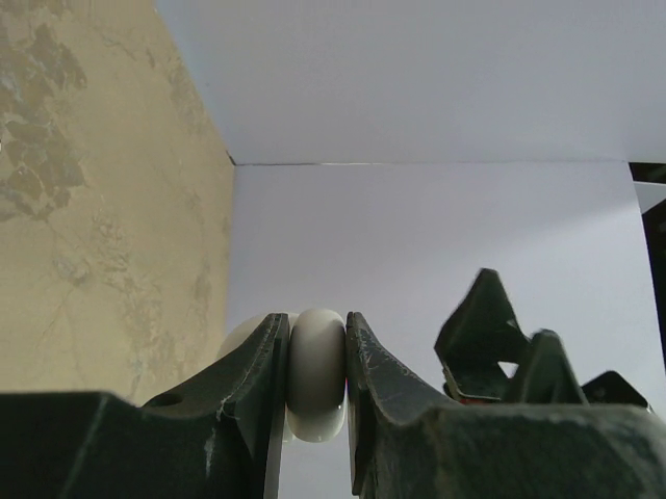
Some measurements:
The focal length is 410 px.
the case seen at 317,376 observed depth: 13 cm
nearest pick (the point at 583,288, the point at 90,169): the point at 90,169
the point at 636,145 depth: 88 cm
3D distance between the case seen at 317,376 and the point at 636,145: 103 cm
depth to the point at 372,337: 12 cm
